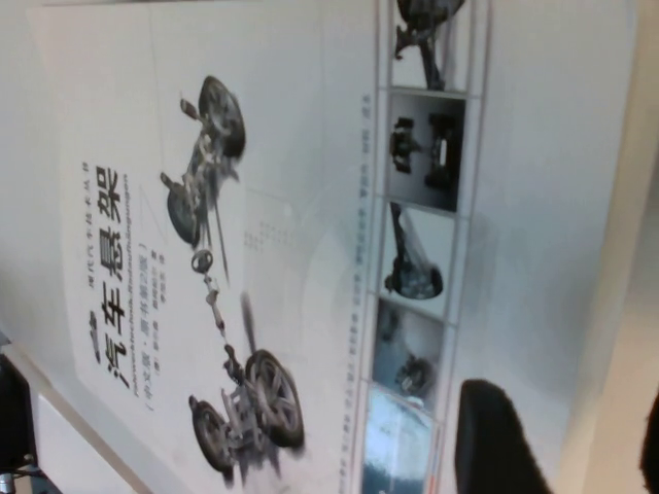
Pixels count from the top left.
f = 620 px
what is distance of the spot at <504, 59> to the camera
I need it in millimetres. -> The depth is 125 millimetres.
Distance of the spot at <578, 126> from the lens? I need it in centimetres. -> It's 11.7 centimetres away.
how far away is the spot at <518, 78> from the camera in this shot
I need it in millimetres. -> That's 123 millimetres.
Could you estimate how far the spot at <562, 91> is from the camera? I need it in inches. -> About 4.6 inches from the camera.
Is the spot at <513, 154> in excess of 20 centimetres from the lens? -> no
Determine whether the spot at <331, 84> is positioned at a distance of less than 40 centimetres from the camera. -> yes
